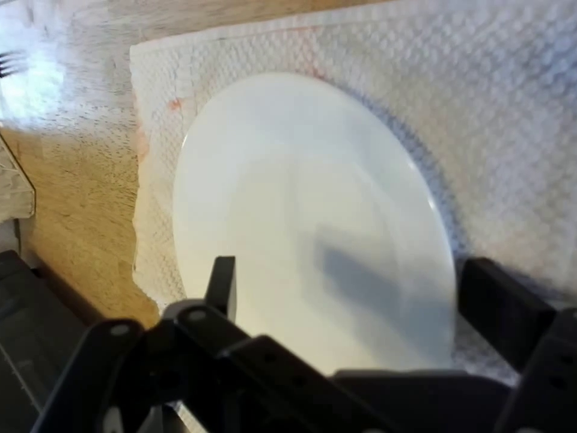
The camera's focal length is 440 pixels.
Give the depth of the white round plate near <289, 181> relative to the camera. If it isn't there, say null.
20.9 cm
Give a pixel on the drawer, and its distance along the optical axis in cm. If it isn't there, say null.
null
